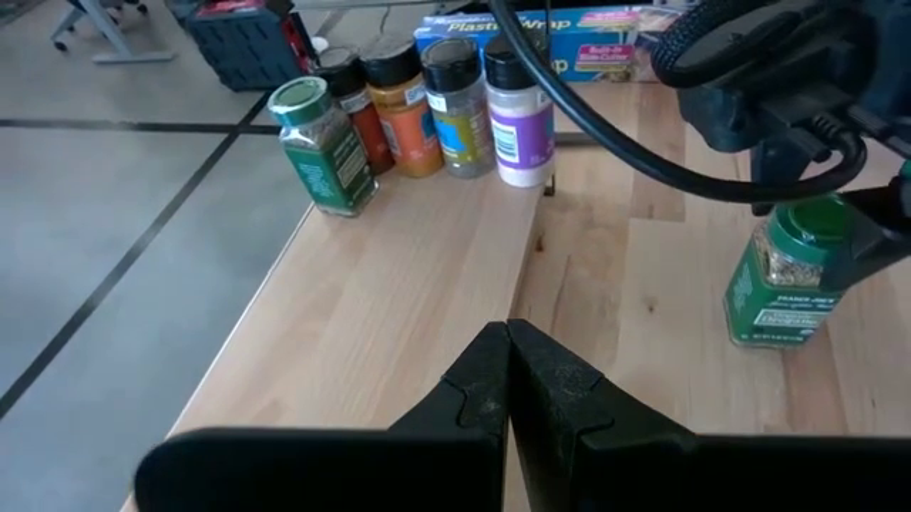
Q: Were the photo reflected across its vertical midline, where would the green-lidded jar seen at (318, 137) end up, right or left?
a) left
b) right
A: b
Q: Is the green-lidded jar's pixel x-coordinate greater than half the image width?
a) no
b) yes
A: a
